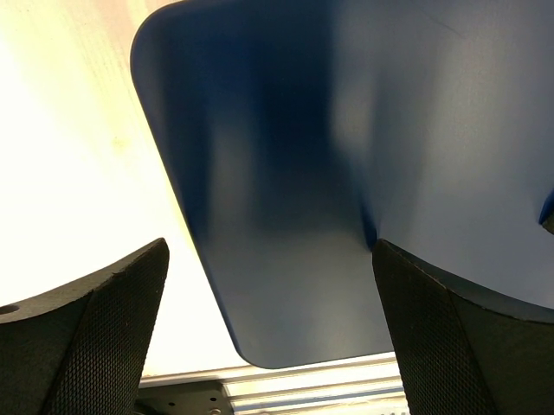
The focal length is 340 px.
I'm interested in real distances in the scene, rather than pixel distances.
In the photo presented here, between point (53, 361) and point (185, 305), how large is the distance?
193mm

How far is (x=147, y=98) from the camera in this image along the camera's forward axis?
11.9 cm

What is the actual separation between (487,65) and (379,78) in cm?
3.7

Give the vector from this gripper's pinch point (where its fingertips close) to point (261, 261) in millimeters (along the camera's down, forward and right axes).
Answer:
(6, 6, -4)

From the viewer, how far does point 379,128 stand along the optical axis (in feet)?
0.406

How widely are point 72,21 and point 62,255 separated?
0.493 ft

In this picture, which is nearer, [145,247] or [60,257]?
[145,247]

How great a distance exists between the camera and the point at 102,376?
0.095 metres

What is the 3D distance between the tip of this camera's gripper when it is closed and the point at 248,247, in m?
0.010

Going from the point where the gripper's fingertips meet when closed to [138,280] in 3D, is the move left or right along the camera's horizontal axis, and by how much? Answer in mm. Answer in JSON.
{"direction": "left", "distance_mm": 45}

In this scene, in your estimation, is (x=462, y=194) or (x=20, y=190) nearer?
(x=462, y=194)

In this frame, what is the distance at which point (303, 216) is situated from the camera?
0.143 metres

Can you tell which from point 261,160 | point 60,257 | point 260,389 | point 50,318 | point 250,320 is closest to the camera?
point 50,318

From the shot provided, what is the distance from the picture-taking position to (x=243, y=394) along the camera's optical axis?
0.325 meters

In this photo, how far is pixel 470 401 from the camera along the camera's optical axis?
0.258 ft

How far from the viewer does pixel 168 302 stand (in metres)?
0.258

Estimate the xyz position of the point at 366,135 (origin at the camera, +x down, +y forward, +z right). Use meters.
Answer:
(-0.027, 0.125, 0.033)

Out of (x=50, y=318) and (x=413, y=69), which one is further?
(x=413, y=69)

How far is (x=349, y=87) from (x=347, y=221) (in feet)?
0.181

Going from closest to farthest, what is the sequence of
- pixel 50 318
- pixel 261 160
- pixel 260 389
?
pixel 50 318 < pixel 261 160 < pixel 260 389

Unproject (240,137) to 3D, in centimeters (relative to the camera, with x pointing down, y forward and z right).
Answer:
(-2.7, 12.5, -1.4)

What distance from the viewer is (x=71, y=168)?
0.199 metres

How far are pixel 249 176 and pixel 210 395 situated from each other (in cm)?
26.6

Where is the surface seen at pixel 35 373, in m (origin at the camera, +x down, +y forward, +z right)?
(0.034, 0.068, -0.049)

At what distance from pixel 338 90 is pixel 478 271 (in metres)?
0.110

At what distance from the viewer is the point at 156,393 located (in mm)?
316

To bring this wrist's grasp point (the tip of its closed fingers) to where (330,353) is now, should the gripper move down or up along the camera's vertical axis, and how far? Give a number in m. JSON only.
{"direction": "down", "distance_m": 0.062}
